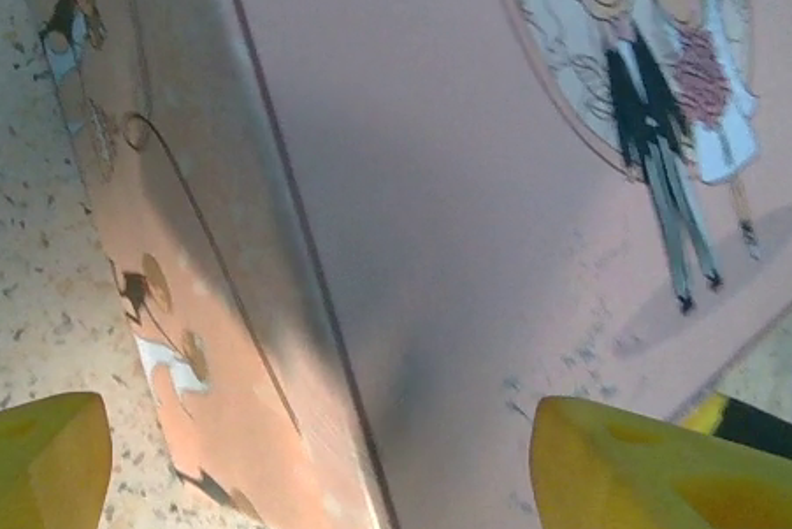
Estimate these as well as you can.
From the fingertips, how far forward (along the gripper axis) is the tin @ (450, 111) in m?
0.044 m
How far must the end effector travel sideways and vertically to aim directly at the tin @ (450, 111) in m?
Right: 0.022 m, up: 0.030 m
